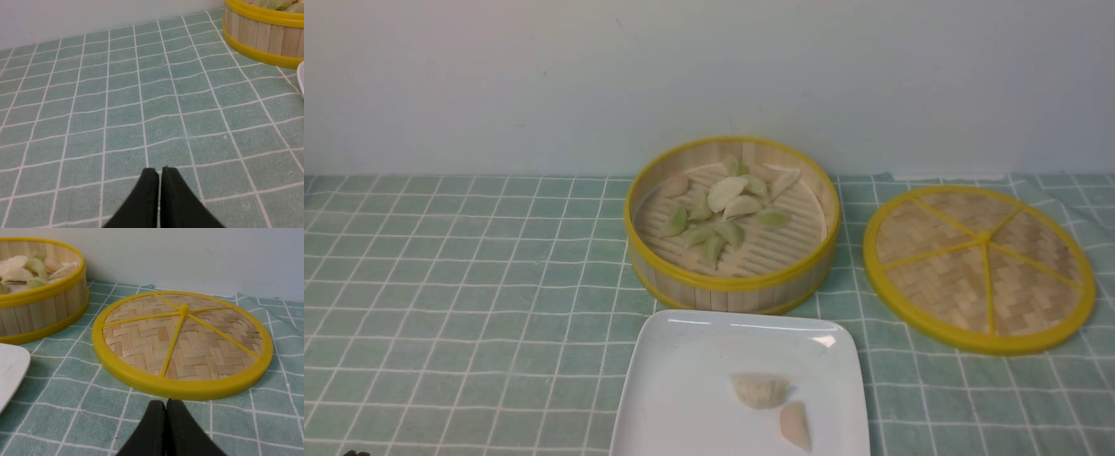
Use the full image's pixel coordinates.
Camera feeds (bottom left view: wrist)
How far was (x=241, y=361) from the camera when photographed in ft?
1.112

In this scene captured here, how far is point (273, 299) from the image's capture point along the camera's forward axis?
54.1 cm

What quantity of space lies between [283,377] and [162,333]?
0.510ft

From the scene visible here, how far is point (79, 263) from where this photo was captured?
459mm

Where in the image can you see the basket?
(18, 313)

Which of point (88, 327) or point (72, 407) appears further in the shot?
point (88, 327)

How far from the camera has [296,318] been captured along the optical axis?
0.486 meters

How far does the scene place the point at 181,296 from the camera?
1.519 feet

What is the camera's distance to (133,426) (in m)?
0.275

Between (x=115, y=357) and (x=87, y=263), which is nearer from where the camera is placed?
(x=115, y=357)

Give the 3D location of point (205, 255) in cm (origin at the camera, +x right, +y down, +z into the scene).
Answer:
(9.4, -15.3, 50.8)

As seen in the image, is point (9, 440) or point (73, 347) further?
point (73, 347)

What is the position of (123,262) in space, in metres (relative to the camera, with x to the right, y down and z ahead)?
(-0.052, -0.149, 0.535)

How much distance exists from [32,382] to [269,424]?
0.253 meters

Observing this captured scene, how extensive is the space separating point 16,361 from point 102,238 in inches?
11.27

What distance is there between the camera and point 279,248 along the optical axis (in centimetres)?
48.5

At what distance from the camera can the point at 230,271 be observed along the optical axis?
1.707 ft

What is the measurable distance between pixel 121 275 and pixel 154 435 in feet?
1.647
